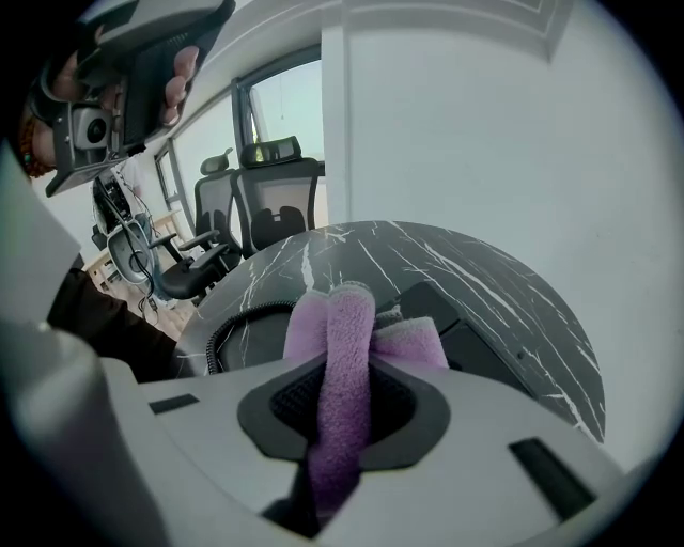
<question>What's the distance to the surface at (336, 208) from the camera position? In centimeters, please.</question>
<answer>82.1 cm</answer>
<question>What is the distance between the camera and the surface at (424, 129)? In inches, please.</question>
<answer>20.0 in</answer>
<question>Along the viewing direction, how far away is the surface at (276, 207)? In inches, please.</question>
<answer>33.7 in</answer>
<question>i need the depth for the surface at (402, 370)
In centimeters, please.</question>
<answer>7.2 cm</answer>
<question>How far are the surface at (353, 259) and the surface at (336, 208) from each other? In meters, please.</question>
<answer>0.558 m</answer>
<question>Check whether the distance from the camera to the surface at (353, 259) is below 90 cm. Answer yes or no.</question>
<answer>yes</answer>
